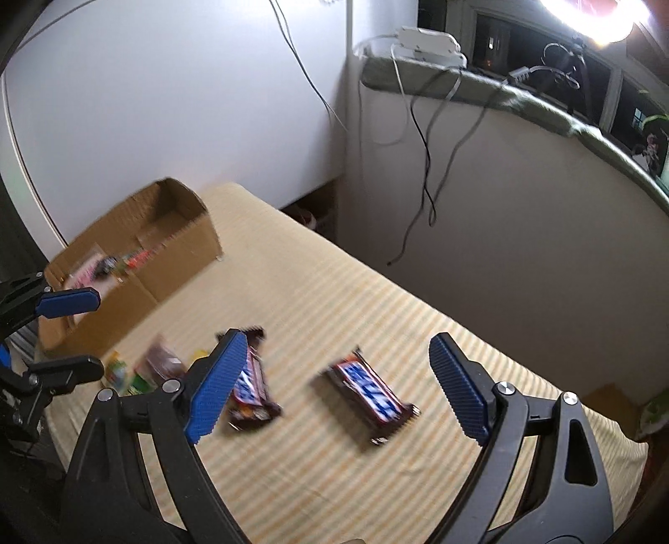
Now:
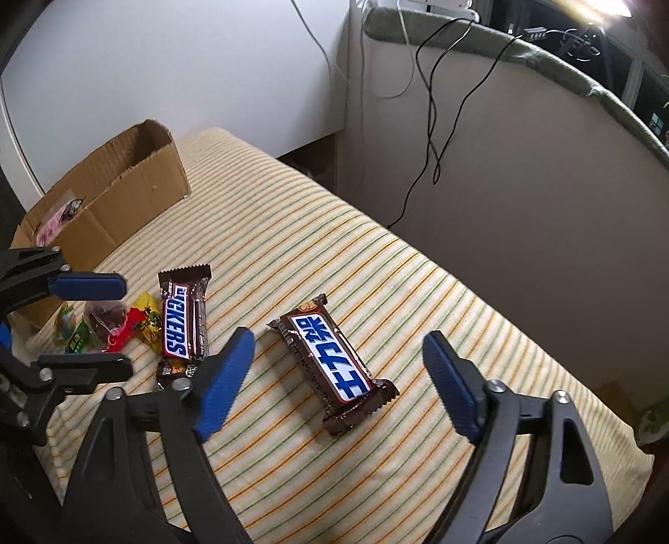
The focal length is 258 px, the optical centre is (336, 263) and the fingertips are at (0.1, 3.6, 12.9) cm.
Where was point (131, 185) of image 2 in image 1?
[173, 252]
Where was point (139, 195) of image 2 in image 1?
[180, 260]
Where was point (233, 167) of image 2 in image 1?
[257, 229]
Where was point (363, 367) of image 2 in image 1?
[393, 396]
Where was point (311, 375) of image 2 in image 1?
[358, 406]
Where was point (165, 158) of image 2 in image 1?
[202, 227]
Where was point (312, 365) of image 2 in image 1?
[358, 399]
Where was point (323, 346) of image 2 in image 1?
[364, 384]
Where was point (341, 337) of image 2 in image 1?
[376, 376]
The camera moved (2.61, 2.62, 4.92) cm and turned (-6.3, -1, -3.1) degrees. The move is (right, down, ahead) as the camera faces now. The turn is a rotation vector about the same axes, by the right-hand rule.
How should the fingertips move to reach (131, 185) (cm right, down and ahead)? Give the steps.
Match in image 1: (173, 252)
Lens distortion: too large to triangulate
Estimated depth ≈ 16.7 cm
Right of the camera ≈ -18.2 cm
Down from the camera ≈ -7.0 cm
Offset = (right, down, depth) - fingertips = (-18.2, -7.0, 16.7) - (0.1, 3.6, 12.9) = (-18.3, -10.6, 3.8) cm
Between the fingers? no
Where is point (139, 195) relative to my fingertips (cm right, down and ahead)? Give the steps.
Match in image 1: (180, 260)
Lens distortion: too large to triangulate
Estimated depth ≈ 18.1 cm
Right of the camera ≈ -18.2 cm
Down from the camera ≈ -6.3 cm
Offset = (right, down, depth) - fingertips = (-18.2, -6.3, 18.1) - (0.1, 3.6, 12.9) = (-18.3, -9.9, 5.2) cm
Between the fingers? no
